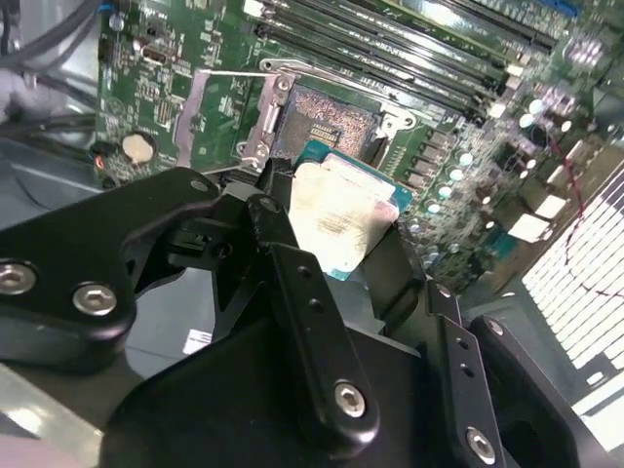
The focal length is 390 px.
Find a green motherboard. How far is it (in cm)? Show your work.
Pixel: (451, 95)
Opposite edges: (94, 145), (595, 145)
Size in the image = 595 - 94 = 501 px
Real size ≈ 32.2 cm
Depth = focal length × real size / size in the image = 390 × 32.2 / 501 = 25.1 cm
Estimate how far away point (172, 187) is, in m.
0.10
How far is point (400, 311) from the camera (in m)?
0.12
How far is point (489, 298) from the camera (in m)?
0.29
